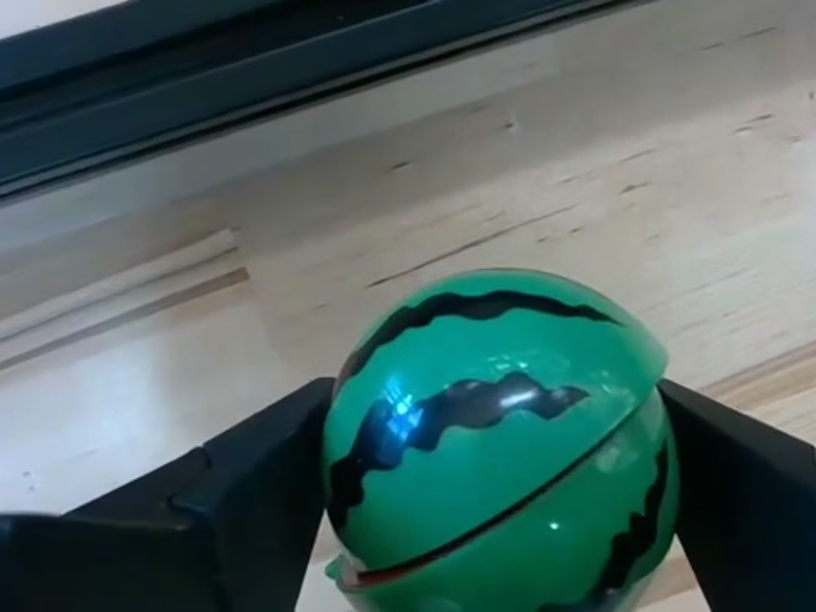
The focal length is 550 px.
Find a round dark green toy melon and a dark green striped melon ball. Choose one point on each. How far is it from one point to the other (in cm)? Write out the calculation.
Round dark green toy melon: pixel (502, 456), depth ≈ 7.3 cm
Dark green striped melon ball: pixel (505, 368), depth ≈ 7.4 cm
Gap across the image ≈ 1.2 cm
Depth gap = 7.4 - 7.3 = 0.1 cm
Total distance = √(gap across the image² + depth gap²) = √(1.2² + 0.1²) = 1.2 cm
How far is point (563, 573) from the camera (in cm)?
7.2
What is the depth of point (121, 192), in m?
0.106
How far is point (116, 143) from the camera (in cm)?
9.6
